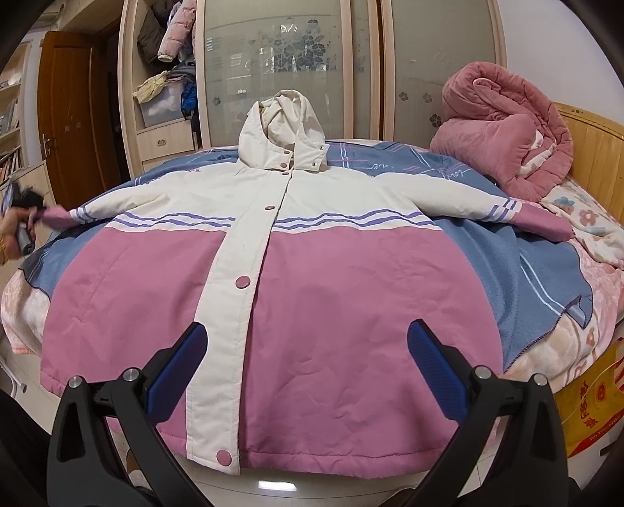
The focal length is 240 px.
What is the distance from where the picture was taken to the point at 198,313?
198 millimetres

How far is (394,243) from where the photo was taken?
0.832ft

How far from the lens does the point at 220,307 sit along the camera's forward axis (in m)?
0.203

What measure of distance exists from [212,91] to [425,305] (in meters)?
1.351

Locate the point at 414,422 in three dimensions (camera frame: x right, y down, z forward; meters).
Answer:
(0.078, 0.124, 0.133)

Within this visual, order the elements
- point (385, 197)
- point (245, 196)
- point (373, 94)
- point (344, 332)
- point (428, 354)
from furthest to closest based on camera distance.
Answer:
point (373, 94), point (245, 196), point (385, 197), point (344, 332), point (428, 354)

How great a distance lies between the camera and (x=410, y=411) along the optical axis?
0.138 meters

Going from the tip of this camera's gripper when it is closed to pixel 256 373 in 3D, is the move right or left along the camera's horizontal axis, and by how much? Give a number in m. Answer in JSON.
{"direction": "left", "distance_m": 0.043}

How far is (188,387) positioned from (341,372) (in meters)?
0.124

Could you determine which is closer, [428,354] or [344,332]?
[428,354]

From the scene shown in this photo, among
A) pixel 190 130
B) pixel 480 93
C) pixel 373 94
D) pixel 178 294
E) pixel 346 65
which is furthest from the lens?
pixel 190 130

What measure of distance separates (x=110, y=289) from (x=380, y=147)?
1.015 m

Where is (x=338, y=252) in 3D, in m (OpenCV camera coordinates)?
(0.030, -0.002, 0.244)

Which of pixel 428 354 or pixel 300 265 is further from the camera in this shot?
pixel 300 265

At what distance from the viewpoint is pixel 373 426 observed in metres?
0.140

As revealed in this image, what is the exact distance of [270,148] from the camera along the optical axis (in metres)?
0.555

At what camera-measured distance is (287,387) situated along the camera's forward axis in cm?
16.3

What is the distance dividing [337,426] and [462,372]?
12.4cm

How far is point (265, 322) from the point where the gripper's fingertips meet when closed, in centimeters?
7.7

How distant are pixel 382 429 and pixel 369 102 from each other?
133.0 centimetres

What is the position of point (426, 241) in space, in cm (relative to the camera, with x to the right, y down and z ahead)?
(13.7, -1.6, 25.5)

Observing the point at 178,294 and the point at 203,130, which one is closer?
the point at 178,294

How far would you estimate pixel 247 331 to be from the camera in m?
0.188

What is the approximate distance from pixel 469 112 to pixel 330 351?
39.43 inches

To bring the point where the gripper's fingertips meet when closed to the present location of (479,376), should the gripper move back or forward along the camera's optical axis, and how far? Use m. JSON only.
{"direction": "back", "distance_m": 0.070}

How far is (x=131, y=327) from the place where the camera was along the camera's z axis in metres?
0.173

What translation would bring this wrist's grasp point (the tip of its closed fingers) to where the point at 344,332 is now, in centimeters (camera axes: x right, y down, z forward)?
(2.6, 2.4, 5.1)
